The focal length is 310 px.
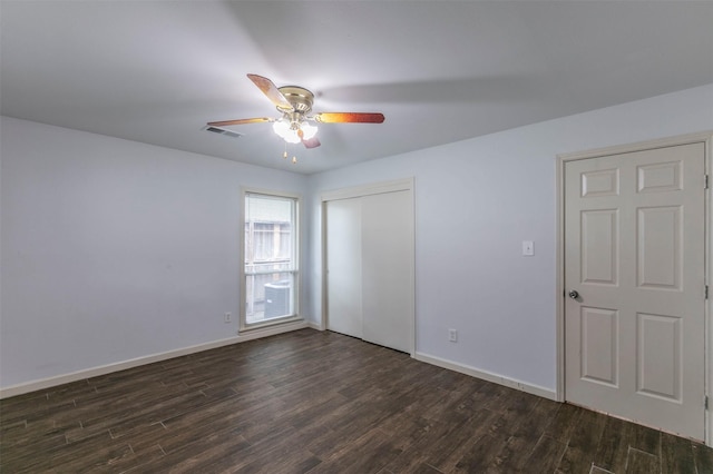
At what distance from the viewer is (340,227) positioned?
4801mm

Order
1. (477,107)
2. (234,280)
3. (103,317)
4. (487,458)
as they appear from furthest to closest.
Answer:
(234,280)
(103,317)
(477,107)
(487,458)

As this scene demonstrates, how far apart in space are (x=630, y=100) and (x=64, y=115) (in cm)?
481

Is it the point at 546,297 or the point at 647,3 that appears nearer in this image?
the point at 647,3

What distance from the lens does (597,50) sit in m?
1.81

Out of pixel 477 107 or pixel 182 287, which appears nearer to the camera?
pixel 477 107

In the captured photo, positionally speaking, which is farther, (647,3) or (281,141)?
(281,141)

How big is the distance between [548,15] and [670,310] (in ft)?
7.57

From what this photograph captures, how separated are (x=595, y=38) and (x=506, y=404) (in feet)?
9.02

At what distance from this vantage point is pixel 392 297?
4.10 meters

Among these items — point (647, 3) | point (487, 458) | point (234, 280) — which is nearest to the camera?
point (647, 3)

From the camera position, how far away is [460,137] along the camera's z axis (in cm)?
330

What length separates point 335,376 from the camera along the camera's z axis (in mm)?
3229

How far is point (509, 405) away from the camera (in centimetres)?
267

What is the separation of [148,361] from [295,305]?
82.6 inches

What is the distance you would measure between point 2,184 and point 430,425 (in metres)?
4.30

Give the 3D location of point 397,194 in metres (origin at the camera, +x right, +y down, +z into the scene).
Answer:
(0.54, -0.56, 4.05)

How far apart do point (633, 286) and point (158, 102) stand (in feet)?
13.4

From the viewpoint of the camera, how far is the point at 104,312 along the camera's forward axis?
10.8ft

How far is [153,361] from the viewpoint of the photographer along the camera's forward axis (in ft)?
11.8

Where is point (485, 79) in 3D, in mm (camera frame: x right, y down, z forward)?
(893, -1094, 2133)

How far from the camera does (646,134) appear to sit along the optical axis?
2391 millimetres

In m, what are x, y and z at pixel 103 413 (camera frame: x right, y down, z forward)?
(-2.10, 1.46, 2.54)
